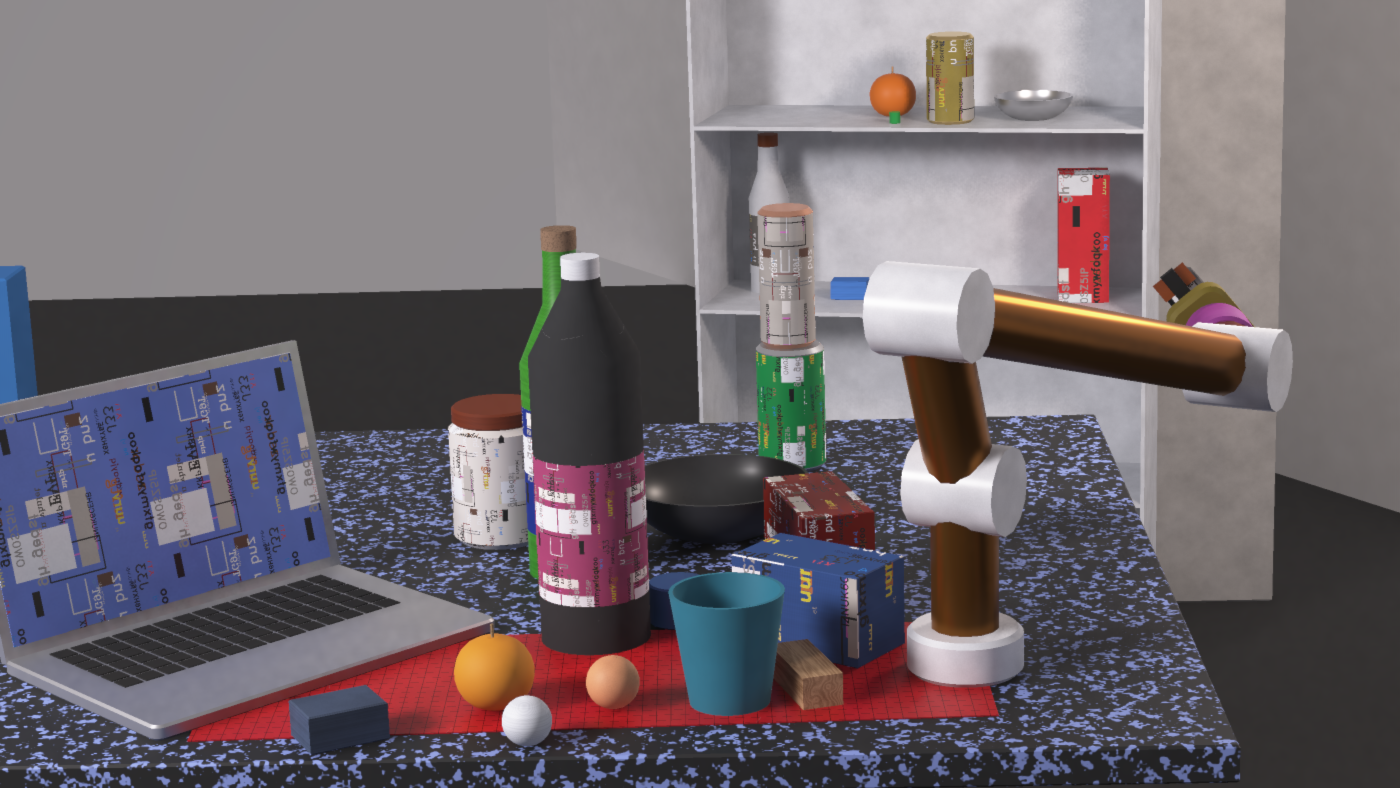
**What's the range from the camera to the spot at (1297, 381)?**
4.73 m

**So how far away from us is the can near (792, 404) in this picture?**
2.57 m

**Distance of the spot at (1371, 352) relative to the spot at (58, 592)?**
2.95 m

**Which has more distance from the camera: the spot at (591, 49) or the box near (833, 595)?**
The spot at (591, 49)

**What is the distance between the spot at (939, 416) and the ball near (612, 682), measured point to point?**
0.31 m

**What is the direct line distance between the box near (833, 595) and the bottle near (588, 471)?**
0.21 m

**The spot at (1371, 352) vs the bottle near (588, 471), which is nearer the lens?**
The bottle near (588, 471)

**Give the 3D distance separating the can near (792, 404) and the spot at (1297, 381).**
2.37 m

